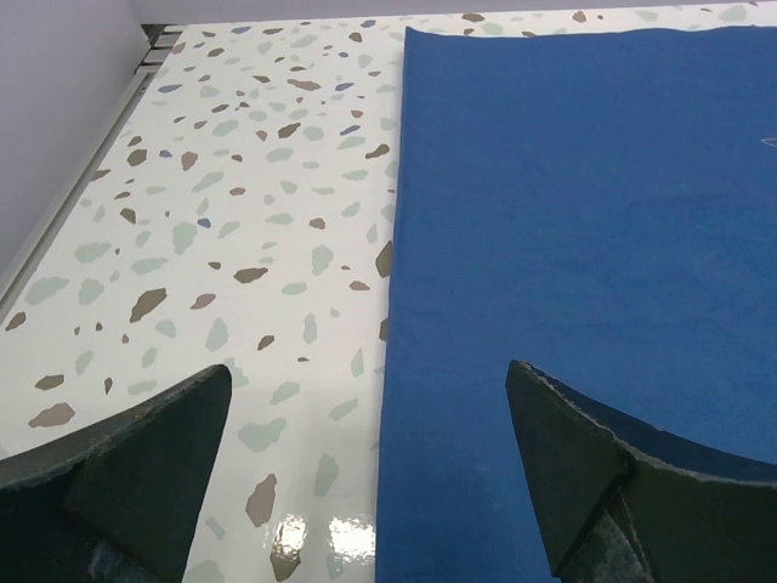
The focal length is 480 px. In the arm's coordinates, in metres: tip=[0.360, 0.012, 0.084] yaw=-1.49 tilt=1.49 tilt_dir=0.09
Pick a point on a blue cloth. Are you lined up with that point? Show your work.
Blue cloth: pixel (586, 227)
Going straight down, the gripper lands at: (390, 450)
Gap right in the image ≈ 0.114 m
Gap up in the image ≈ 0.122 m
Image right, in the arm's axes = (cos(yaw), sin(yaw)) = (cos(-1.49), sin(-1.49)) = (0.081, -0.997)
Image up, in the arm's axes = (-sin(yaw), cos(yaw)) = (0.997, 0.081)
Move = gap right × image right + gap up × image up = 0.114 × (0.081, -0.997) + 0.122 × (0.997, 0.081) = (0.131, -0.104) m
Goal = tip + move = (0.360, 0.012) + (0.131, -0.104) = (0.491, -0.092) m
Distance to move = √(0.131² + (-0.104)²) = 0.167 m
Lined up (within 0.02 m)? 0.167 ≥ 0.02, so no
